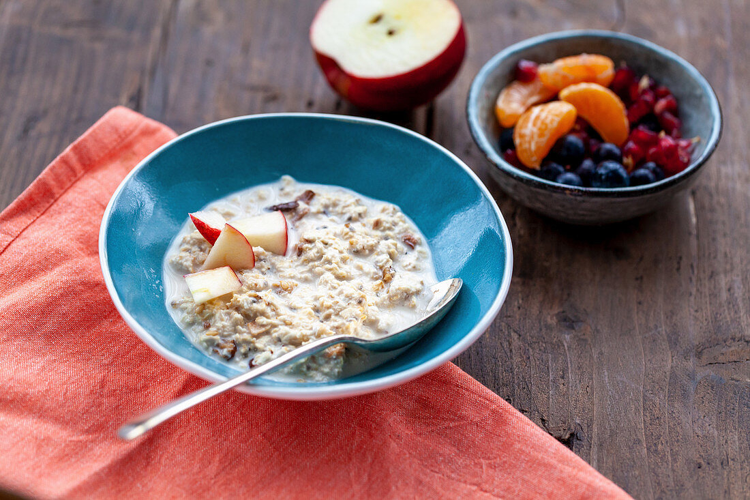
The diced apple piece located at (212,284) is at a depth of 47 centimetres.
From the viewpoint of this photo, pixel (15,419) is 45 centimetres away.
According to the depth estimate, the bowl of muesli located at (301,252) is 51 centimetres from the camera.
